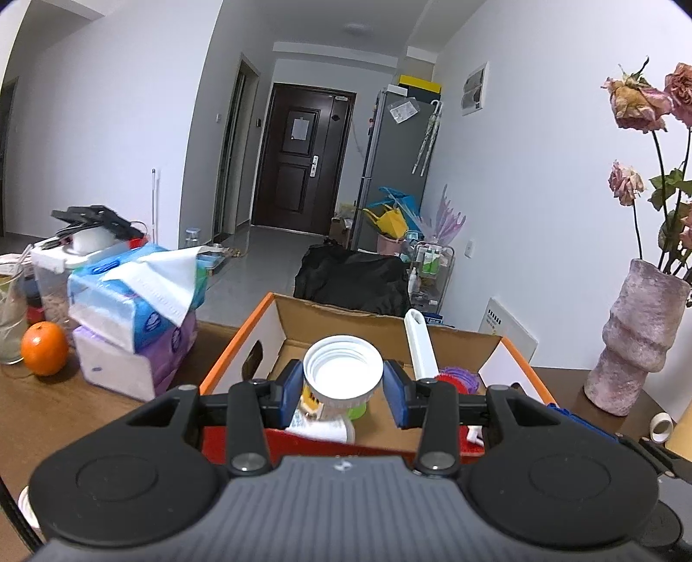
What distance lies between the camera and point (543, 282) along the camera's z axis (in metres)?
1.006

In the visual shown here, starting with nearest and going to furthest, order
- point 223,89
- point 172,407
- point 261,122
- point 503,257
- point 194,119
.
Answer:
point 172,407 → point 503,257 → point 194,119 → point 223,89 → point 261,122

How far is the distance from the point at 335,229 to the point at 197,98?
8.346 ft

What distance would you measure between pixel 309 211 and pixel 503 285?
3586 mm

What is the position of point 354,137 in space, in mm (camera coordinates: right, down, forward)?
(134, -2090, 4157)

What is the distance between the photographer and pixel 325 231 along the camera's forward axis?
4.569 m

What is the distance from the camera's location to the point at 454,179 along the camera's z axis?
2060mm

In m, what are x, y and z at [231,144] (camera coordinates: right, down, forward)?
(-1.294, -1.643, 3.274)

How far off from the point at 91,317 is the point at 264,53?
425.7cm

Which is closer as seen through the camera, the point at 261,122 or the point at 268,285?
the point at 268,285

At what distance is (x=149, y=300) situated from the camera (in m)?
0.253

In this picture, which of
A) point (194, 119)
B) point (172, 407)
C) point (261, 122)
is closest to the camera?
point (172, 407)

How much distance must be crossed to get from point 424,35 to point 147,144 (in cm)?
278.3

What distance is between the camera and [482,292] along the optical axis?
1467 millimetres

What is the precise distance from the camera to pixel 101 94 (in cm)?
183.0

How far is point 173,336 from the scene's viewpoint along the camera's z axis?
12.13 inches

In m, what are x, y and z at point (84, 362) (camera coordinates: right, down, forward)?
(-0.269, 0.076, 0.247)

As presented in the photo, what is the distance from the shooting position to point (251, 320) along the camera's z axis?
327 mm

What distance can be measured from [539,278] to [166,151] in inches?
101.95

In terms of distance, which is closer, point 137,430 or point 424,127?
point 137,430

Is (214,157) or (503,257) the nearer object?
(503,257)

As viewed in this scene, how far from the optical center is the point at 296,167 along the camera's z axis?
167.93 inches

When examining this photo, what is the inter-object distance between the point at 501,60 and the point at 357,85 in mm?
2999
